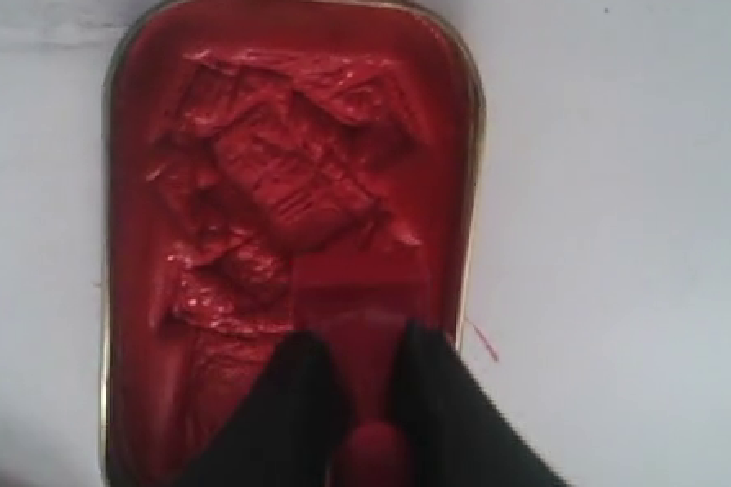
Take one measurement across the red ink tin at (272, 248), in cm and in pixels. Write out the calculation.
Physical span ≈ 8.6 cm
Edge pixels: (108, 247), (466, 251)
Apparent span = sqrt((466 - 108)^2 + (251 - 247)^2) = 358 px
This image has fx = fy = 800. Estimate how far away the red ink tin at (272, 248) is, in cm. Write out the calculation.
Distance = focal length * physical span / apparent span = 800 * 8.6 / 358 = 19.2 cm
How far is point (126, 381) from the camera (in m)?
0.20
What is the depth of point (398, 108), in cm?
19.1
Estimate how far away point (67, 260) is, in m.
0.20
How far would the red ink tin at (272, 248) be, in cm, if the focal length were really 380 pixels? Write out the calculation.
Distance = focal length * physical span / apparent span = 380 * 8.6 / 358 = 9.1 cm
